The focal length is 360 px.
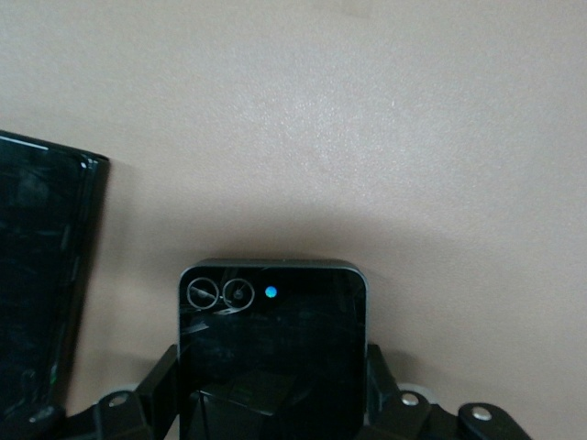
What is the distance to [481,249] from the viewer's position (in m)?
0.145

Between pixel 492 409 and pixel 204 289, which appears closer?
pixel 492 409

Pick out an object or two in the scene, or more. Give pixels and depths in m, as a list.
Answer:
- small squarish black phone [272, 352]: 0.134 m
- long slim black phone [41, 293]: 0.141 m

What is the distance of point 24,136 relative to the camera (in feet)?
0.461

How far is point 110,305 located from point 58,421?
0.058 metres

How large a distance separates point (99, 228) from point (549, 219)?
0.187m

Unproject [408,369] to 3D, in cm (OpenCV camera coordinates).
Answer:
(4.8, 6.3, 15.2)

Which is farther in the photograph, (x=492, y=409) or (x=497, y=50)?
(x=497, y=50)

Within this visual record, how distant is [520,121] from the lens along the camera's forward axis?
14.0 cm

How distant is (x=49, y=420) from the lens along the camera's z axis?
3.90 inches

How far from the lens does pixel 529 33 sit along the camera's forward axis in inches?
5.38

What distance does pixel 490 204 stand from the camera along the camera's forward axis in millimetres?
144

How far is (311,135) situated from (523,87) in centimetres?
8.5

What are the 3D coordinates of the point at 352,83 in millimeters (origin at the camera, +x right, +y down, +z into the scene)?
(22, -56, 141)

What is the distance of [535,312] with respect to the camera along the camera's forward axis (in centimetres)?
14.7

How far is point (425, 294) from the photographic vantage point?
0.148m

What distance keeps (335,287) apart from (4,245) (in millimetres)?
131
